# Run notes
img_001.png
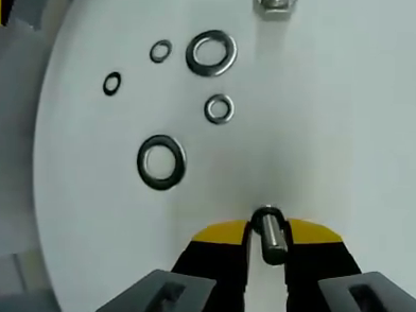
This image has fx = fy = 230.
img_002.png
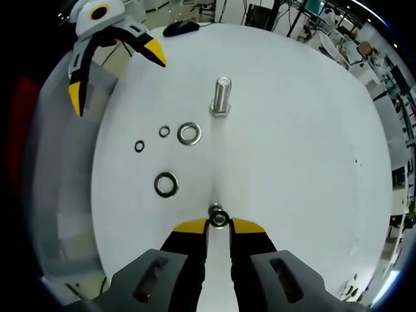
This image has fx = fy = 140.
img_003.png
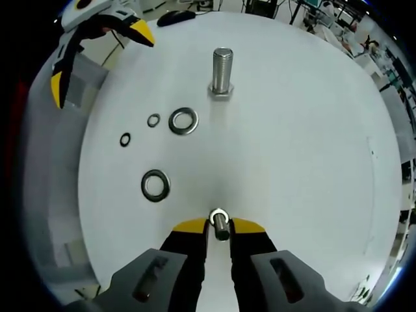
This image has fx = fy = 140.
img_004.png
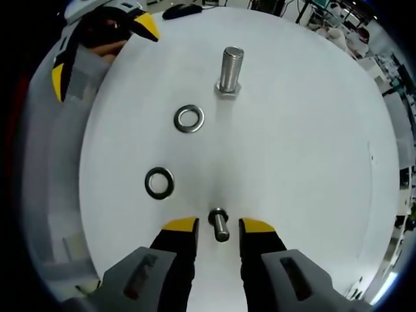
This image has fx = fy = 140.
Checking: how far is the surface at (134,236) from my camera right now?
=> I'd say 5.2 inches.
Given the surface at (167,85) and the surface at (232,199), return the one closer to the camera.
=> I'd say the surface at (232,199).
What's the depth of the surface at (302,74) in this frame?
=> That's 6.9 inches.
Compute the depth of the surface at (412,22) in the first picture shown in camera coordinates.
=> Depth: 4.2 inches.
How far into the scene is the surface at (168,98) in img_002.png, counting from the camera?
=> About 8.5 inches.
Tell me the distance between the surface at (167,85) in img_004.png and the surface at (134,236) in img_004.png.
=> Close to 8.0 inches.
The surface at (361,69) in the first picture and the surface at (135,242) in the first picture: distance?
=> Looks like 8.0 inches.
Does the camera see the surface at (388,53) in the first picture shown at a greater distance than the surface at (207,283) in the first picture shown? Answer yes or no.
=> yes
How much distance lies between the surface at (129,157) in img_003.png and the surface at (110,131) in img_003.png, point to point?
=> They're about 2.3 inches apart.
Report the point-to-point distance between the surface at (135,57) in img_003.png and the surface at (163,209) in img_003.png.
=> Looks like 11.5 inches.
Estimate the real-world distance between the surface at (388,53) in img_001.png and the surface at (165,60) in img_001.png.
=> Around 6.7 inches, point to point.
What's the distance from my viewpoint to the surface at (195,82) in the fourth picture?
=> It's roughly 6.5 inches from the lens.
